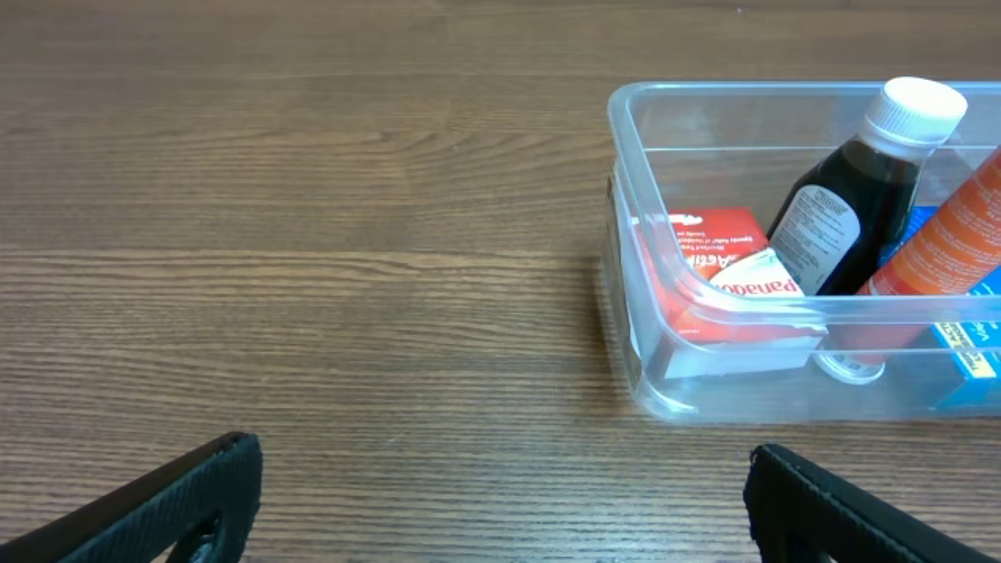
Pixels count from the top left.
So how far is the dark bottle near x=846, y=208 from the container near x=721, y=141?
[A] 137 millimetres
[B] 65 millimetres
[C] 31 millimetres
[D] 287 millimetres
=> B
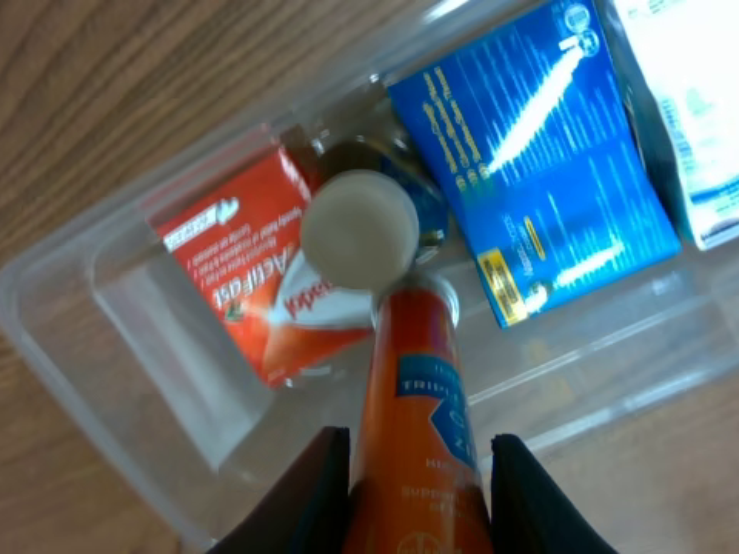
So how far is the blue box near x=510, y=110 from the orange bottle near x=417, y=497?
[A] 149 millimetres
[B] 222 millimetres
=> A
